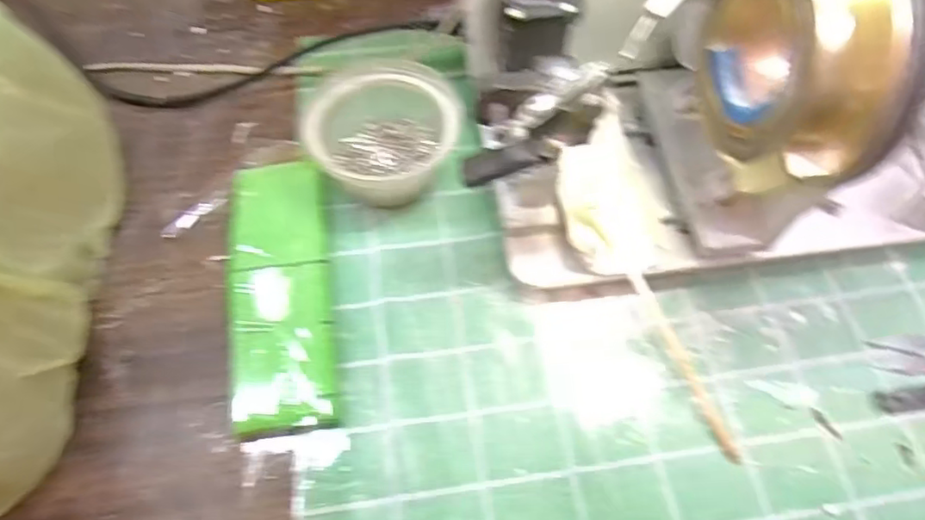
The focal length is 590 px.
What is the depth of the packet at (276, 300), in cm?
36.7
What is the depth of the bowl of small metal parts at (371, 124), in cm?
40.0
